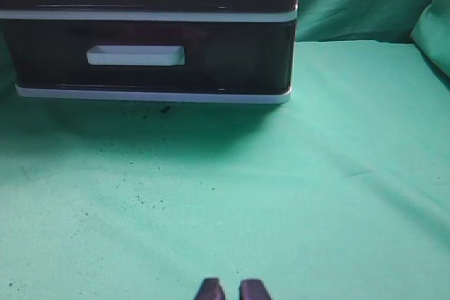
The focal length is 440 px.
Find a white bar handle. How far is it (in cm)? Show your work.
Pixel: (134, 56)
Opposite edges: (86, 55), (184, 55)
Size in pixels = 184 − 86 = 98 px
Physical size ≈ 9.8 cm
Distance = focal length × physical size ÷ size in pixels = 440 × 9.8 ÷ 98 = 44.0 cm
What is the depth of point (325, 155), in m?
0.391
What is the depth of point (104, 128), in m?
0.442
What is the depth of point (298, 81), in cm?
53.0
